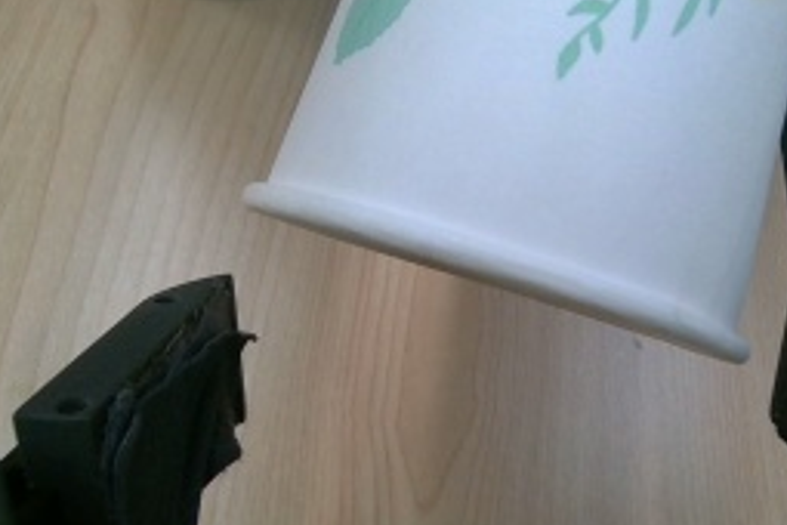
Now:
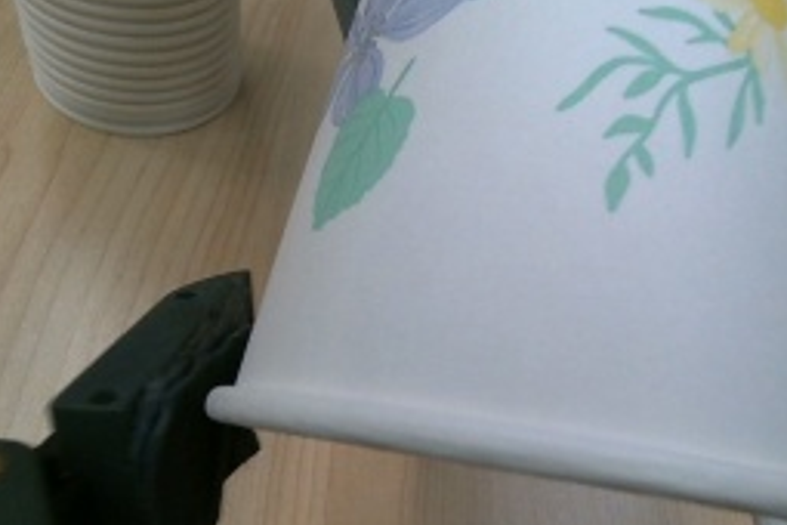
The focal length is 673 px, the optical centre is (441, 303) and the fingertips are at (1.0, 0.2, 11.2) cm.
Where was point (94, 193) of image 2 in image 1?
[178, 55]
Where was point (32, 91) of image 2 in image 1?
out of view
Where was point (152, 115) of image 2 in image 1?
out of view
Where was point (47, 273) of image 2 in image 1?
[139, 135]
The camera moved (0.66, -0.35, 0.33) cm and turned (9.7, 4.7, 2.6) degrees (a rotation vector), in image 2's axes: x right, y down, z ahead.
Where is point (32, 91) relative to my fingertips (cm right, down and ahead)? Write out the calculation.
Match in image 1: out of view, so can't triangulate
Depth ≈ 23.9 cm
Right of the camera ≈ -14.7 cm
Down from the camera ≈ -7.6 cm
From the fingertips = (right, down, depth) - fingertips = (-14.7, -7.6, 23.9) - (1.0, 0.2, 11.2) = (-15.7, -7.8, 12.7) cm
Between the fingers? no
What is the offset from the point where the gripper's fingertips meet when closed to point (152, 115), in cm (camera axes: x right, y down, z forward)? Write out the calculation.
Match in image 1: out of view, so can't triangulate
Depth ≈ 23.4 cm
Right of the camera = (x - centre x) * depth / focal length = (152 - 441) * 23.4 / 673 = -10.0 cm
Down from the camera = (y - centre y) * depth / focal length = (115 - 303) * 23.4 / 673 = -6.5 cm
From the fingertips = (right, down, depth) - fingertips = (-10.0, -6.5, 23.4) - (1.0, 0.2, 11.2) = (-11.0, -6.7, 12.2) cm
Between the fingers? no
